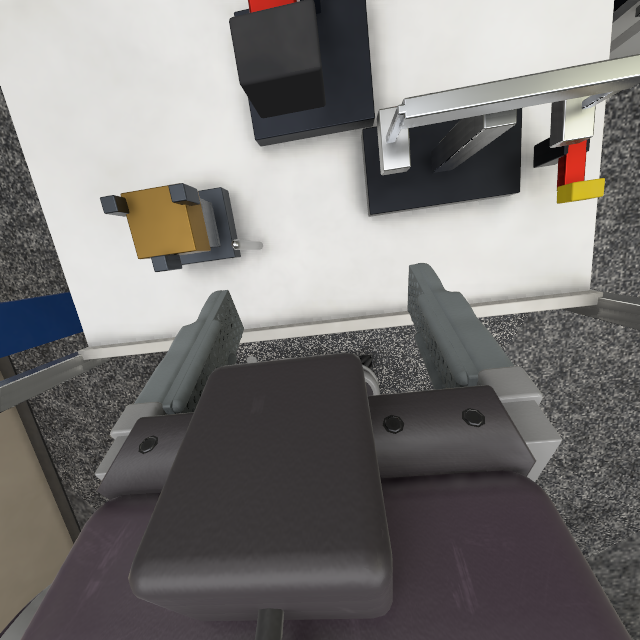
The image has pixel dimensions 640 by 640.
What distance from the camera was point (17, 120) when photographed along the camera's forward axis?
47.7 centimetres

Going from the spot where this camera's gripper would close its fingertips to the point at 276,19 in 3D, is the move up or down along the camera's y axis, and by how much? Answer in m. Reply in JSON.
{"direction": "up", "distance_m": 0.137}

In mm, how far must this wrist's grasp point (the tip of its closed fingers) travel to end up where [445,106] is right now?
206

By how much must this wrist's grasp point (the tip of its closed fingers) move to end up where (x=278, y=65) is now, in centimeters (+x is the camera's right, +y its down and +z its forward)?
(-2.1, -11.9, -1.2)

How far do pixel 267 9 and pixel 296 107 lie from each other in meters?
0.045

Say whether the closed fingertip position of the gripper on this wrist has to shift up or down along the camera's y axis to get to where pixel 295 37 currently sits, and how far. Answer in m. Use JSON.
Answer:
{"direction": "up", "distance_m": 0.130}

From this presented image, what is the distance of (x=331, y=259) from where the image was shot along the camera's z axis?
493mm

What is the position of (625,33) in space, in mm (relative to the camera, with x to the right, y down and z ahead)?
(893, -837, 835)

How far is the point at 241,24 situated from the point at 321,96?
0.051 metres

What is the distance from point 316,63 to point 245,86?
0.127ft

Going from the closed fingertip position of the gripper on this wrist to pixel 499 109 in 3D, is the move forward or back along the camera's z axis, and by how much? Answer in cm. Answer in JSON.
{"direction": "forward", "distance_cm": 8.6}

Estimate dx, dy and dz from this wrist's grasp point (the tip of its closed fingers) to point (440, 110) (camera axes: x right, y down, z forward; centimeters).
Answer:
(9.9, -16.0, 7.6)

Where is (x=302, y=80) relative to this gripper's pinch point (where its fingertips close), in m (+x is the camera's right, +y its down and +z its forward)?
(-0.009, -0.117, -0.005)

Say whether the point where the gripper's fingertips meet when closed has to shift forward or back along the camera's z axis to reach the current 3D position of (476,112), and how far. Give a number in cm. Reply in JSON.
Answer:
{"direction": "forward", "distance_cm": 8.6}

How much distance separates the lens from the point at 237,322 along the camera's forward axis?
0.161 meters

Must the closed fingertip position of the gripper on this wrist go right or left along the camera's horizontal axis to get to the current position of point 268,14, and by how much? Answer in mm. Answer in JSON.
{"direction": "left", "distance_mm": 25}

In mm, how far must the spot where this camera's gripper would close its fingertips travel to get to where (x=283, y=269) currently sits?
359

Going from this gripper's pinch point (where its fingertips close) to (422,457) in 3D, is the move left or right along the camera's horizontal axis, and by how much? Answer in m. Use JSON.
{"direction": "right", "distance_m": 0.021}

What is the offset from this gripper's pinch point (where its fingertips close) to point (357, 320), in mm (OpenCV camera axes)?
(64, 12, 332)

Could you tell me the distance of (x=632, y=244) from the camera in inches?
47.83
